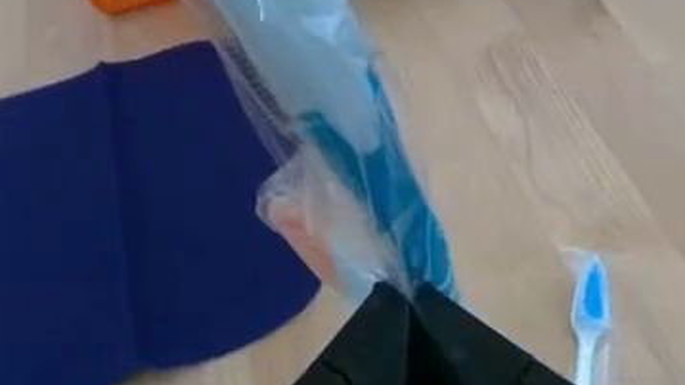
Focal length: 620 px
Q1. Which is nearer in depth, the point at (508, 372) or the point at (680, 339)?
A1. point at (508, 372)

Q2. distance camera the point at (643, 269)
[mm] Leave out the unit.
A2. 256

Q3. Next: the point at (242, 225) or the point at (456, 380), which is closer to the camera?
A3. point at (456, 380)

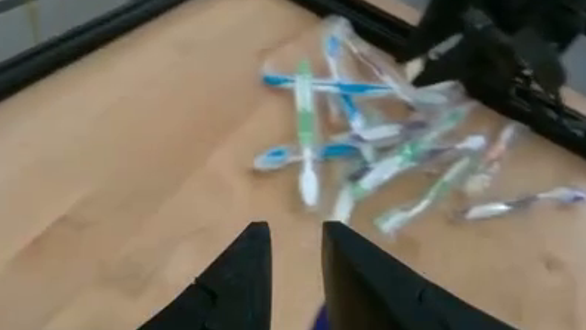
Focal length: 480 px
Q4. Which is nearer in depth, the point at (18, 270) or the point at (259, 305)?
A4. point at (259, 305)

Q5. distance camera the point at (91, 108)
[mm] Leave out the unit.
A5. 388

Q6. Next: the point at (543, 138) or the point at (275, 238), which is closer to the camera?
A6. point at (275, 238)

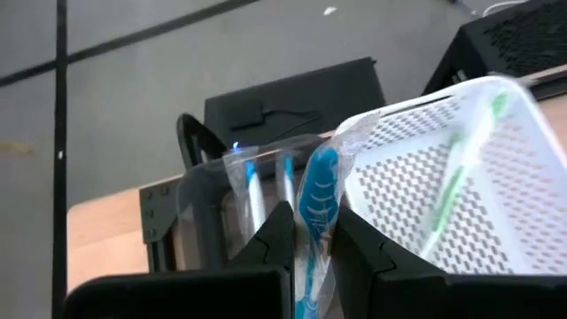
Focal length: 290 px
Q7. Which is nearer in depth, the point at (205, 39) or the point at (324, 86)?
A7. point at (324, 86)

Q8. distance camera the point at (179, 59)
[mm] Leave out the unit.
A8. 1417

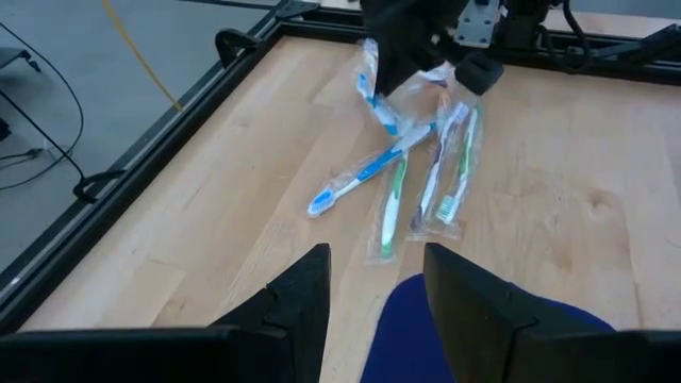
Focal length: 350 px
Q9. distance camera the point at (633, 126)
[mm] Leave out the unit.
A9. 390

